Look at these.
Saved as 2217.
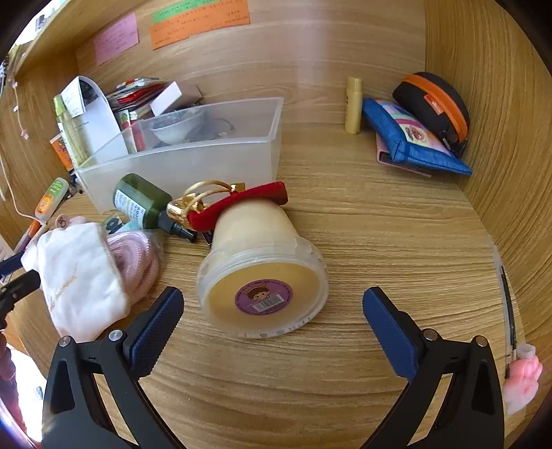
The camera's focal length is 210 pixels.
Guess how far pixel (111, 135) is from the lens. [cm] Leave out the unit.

28.3

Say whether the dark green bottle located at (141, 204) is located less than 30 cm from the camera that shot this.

Yes

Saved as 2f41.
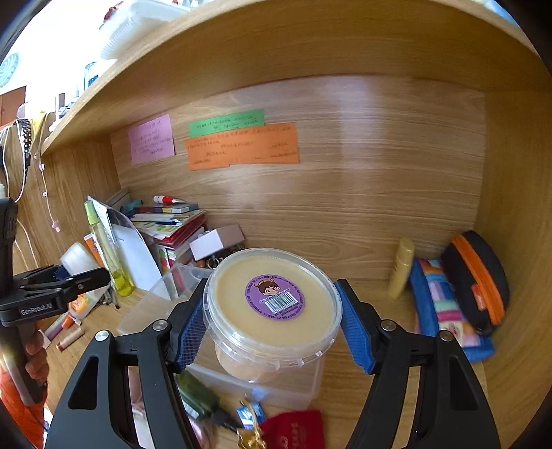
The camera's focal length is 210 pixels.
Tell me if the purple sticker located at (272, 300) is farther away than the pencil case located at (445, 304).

No

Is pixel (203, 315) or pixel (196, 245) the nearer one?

pixel (203, 315)

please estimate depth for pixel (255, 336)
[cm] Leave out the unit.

8.1

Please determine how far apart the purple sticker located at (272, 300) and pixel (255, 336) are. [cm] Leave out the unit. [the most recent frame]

2.1

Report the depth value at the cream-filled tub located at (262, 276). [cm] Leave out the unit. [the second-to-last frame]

8.9

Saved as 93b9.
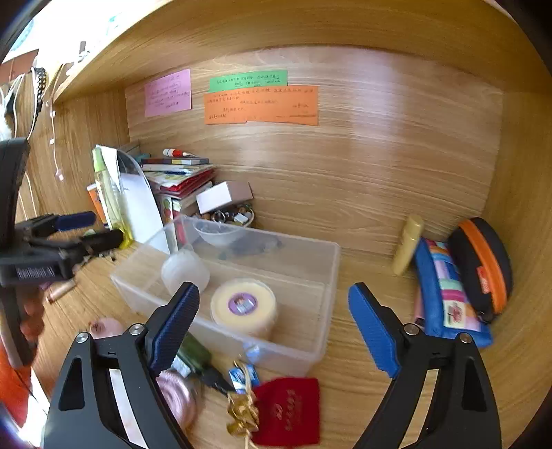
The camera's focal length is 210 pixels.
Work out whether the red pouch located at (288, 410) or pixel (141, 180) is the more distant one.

pixel (141, 180)

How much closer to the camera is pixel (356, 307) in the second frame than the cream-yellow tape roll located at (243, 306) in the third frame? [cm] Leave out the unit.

11.2

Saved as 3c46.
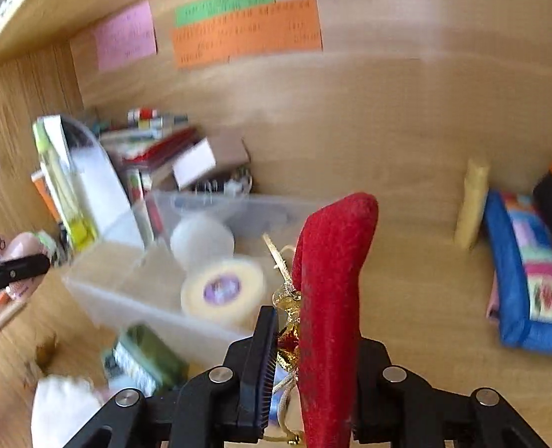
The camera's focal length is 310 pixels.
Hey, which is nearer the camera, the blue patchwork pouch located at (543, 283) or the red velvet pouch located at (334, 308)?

red velvet pouch

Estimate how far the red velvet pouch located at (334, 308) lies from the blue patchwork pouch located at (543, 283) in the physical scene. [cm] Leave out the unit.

21.8

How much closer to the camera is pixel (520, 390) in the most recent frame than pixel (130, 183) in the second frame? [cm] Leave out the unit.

28.8

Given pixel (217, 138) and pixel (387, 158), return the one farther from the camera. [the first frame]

pixel (217, 138)

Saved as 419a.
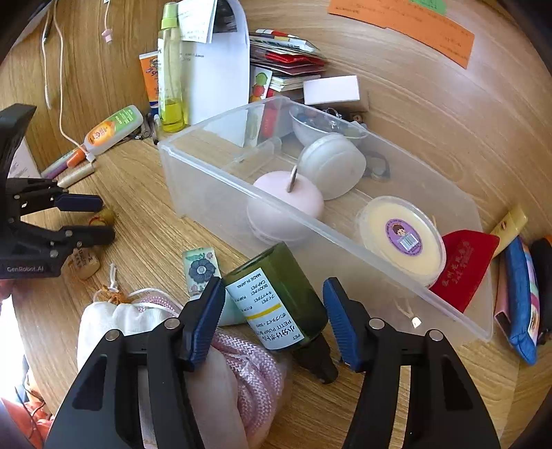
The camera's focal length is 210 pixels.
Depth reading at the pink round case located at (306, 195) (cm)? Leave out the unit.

15.5

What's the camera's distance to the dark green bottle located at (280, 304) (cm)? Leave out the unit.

9.5

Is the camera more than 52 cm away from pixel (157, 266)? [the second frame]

No

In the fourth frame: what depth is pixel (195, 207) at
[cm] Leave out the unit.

35.0

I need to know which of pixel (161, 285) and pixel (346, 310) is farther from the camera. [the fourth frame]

pixel (161, 285)

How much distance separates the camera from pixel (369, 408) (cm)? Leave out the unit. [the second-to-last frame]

6.3

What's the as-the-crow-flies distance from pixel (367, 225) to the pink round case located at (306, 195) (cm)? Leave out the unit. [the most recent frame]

5.4

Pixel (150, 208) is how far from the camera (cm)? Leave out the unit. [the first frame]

16.2

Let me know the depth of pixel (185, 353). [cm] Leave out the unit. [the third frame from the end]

16.6

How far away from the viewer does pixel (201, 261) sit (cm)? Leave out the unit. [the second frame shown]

36.0

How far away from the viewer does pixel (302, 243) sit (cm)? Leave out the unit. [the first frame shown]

9.5

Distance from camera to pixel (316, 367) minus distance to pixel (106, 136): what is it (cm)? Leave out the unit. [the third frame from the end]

-16.2

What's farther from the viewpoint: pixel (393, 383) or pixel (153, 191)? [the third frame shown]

pixel (153, 191)

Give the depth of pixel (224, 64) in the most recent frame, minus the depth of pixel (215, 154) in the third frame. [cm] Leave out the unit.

-17.8

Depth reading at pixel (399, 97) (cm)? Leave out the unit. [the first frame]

24.4

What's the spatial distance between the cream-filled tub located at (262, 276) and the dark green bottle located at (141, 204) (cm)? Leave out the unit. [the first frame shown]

13.8

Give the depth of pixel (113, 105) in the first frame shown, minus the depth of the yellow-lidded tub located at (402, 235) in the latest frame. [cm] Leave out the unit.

13.1

